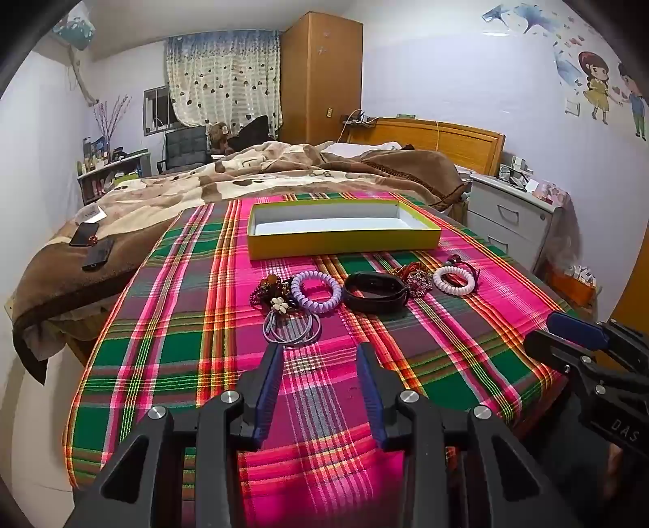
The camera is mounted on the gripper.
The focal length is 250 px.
shallower of the point at 207,256 and the point at 254,106: the point at 207,256
the point at 491,172 z distance from camera: 1.026 meters
measured depth of the point at 224,277: 0.273 meters
more remote of the point at 452,264 and the point at 344,93: the point at 344,93
lens-to-point at 464,234 distance: 0.424 meters
